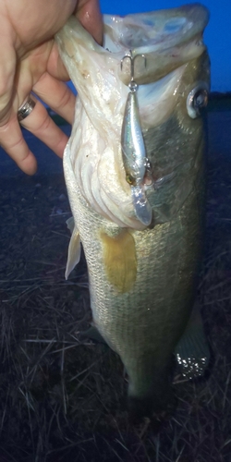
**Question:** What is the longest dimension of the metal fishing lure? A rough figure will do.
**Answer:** 10cm

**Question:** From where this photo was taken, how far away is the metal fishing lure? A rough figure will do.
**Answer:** 42cm

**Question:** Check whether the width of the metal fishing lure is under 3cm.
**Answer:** yes

